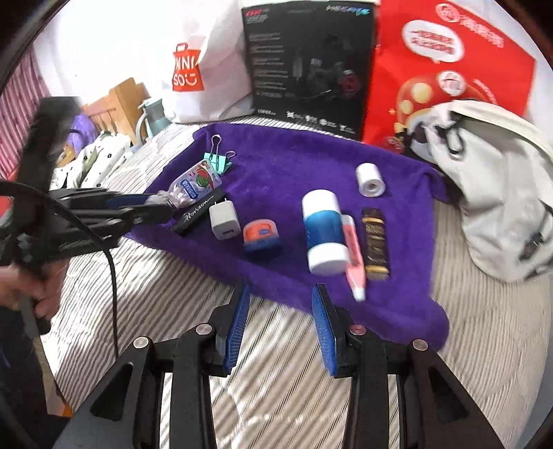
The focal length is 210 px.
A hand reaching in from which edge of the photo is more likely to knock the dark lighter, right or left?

Right

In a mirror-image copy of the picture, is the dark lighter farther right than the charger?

No

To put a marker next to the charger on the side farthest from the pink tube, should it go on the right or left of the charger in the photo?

Left

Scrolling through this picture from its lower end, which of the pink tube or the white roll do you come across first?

The pink tube

